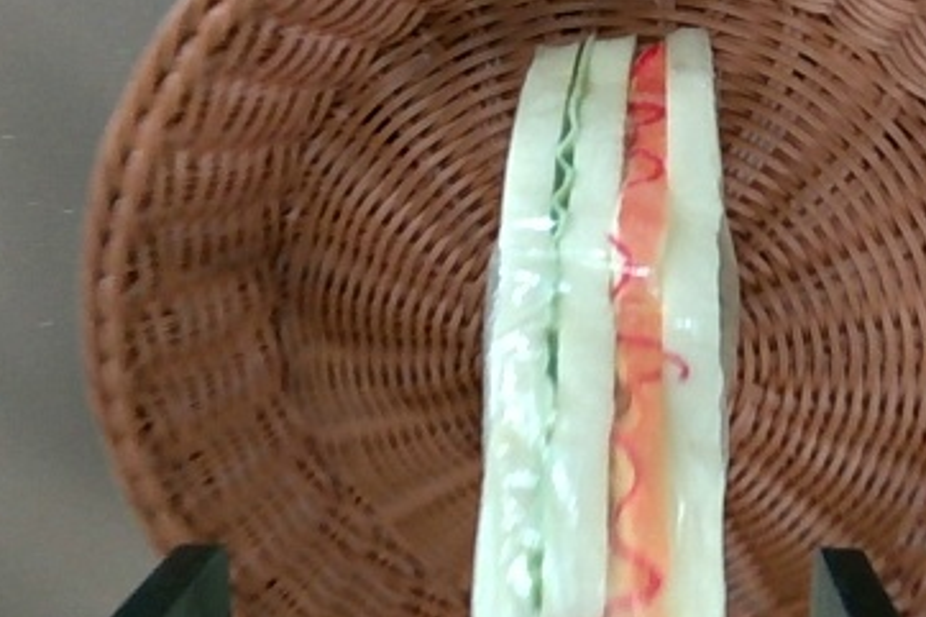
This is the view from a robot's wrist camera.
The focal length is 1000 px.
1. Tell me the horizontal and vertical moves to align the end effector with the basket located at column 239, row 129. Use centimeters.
Left: 8.5 centimetres, up: 6.5 centimetres
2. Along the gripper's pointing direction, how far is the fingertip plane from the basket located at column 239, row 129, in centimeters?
About 11.7 centimetres
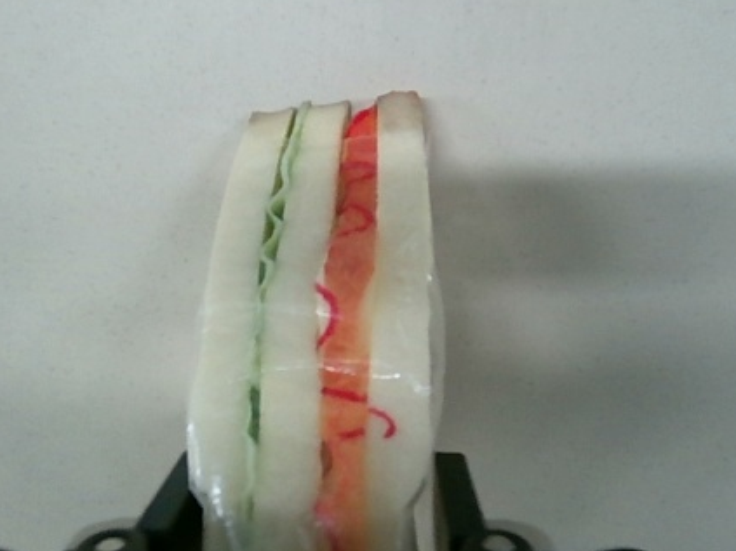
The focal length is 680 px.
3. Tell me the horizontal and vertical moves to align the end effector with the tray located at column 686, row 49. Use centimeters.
Right: 9.1 centimetres, up: 10.5 centimetres
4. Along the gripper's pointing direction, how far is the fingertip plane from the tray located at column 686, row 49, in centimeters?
About 2.5 centimetres
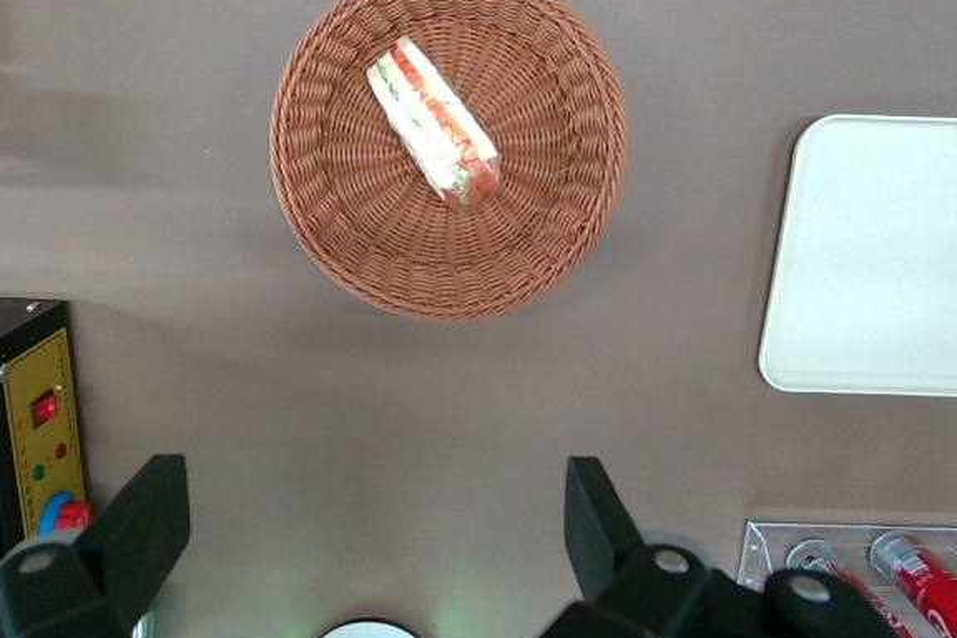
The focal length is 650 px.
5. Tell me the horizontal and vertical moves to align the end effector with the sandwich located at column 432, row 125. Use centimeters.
Right: 1.6 centimetres, up: 9.8 centimetres
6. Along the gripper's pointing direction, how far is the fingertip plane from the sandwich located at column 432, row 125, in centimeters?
About 33.5 centimetres
